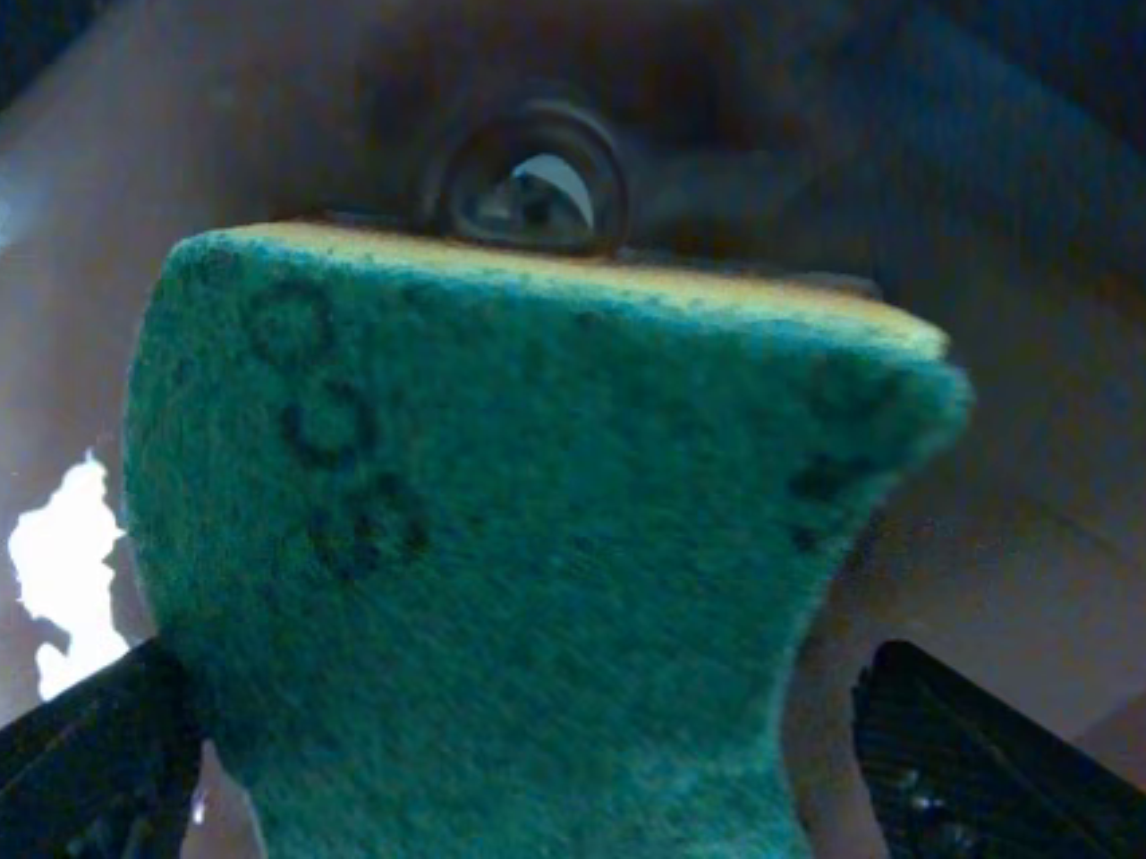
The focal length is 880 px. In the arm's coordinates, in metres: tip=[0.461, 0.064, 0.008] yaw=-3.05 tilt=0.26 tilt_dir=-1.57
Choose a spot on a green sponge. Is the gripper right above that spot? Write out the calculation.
Green sponge: at (527, 430)
Going straight down, the gripper lands at: (524, 686)
Offset right in the picture ≈ 0.000 m
Offset up in the picture ≈ 0.032 m
Picture right, in the arm's axes = (cos(yaw), sin(yaw)) = (cos(-3.05), sin(-3.05)) = (-0.996, -0.091)
Picture up, in the arm's axes = (-sin(yaw), cos(yaw)) = (0.091, -0.996)
Move = offset right × picture right + offset up × picture up = 0.000 × (-0.996, -0.091) + 0.032 × (0.091, -0.996) = (0.003, -0.032) m
Target = tip + move = (0.461, 0.064) + (0.003, -0.032) = (0.464, 0.032) m
Distance to move = √(0.003² + (-0.032)²) = 0.032 m
Lined up (within 0.02 m)? 0.032 ≥ 0.02, so no
